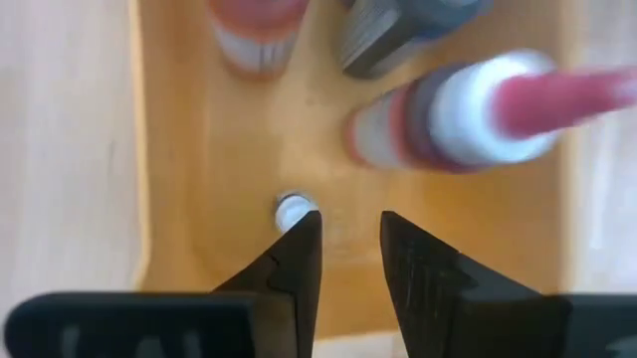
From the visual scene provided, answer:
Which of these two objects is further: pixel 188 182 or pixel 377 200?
pixel 377 200

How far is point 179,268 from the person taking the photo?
0.441 ft

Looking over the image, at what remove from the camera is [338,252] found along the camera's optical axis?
174 mm

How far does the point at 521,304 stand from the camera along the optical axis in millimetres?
42

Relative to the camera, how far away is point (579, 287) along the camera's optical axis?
0.692 feet

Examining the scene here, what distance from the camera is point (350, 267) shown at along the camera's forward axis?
0.174m

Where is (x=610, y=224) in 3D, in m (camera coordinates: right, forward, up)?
(0.195, 0.213, -0.029)

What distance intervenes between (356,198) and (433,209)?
0.042m

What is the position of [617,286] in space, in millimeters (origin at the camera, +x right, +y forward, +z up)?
(202, 216, -72)

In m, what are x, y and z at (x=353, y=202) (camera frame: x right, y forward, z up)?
(0.020, 0.175, -0.012)

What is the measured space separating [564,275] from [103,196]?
197 mm

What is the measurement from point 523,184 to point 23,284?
0.223m

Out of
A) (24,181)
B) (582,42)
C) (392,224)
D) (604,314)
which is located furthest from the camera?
(582,42)

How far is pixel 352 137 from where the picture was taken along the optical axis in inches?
6.22

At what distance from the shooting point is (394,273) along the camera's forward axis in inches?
3.49

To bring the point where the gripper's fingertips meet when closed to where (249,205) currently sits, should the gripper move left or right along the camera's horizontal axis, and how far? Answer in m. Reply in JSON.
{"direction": "left", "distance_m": 0.045}

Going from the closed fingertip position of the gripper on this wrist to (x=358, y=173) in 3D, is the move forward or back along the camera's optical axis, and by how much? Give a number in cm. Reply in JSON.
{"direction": "forward", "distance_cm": 6.5}

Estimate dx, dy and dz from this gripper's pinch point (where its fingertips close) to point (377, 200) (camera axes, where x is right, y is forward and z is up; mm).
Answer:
(22, 68, 7)

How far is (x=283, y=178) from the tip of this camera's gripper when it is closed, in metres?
0.067

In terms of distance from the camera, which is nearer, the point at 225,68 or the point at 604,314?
the point at 604,314

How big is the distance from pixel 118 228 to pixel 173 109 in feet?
0.221

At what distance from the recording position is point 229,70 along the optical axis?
0.522 ft

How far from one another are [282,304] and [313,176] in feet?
0.390

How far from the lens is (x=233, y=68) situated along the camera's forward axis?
151mm

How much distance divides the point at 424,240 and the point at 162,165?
9.3cm

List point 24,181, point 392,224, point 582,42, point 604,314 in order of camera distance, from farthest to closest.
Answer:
point 582,42 → point 24,181 → point 392,224 → point 604,314

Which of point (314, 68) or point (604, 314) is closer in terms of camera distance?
point (604, 314)
